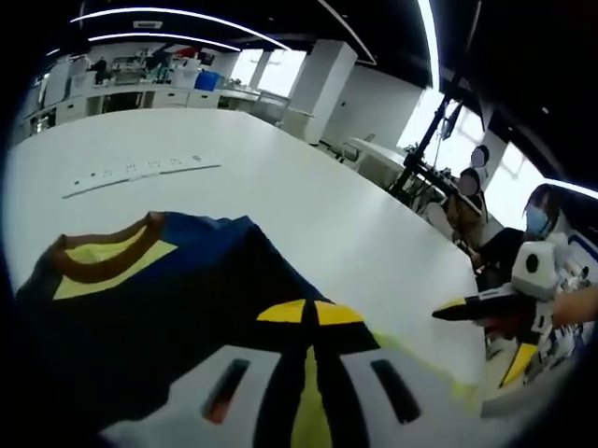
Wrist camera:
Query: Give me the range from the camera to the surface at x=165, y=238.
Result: 15.3 cm.
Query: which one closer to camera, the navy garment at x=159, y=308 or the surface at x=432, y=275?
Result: The navy garment at x=159, y=308.
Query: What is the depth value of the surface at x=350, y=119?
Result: 455.8 cm.
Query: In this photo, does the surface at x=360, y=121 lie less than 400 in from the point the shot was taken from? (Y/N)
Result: Y.
